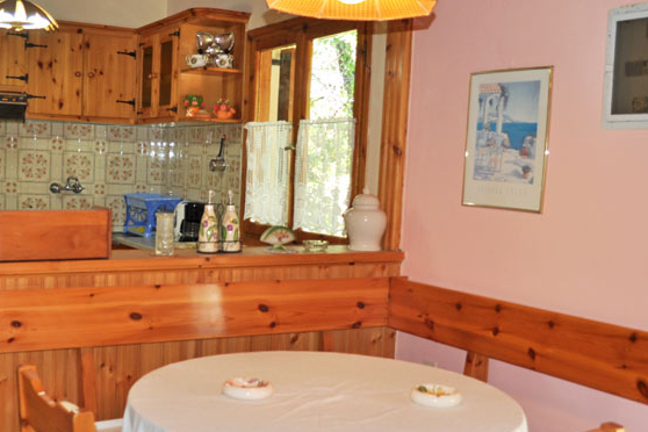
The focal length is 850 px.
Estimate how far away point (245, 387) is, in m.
2.20
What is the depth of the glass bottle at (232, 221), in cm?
328.1
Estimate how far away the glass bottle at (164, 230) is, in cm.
322.3
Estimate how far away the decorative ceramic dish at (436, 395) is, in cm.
223.6
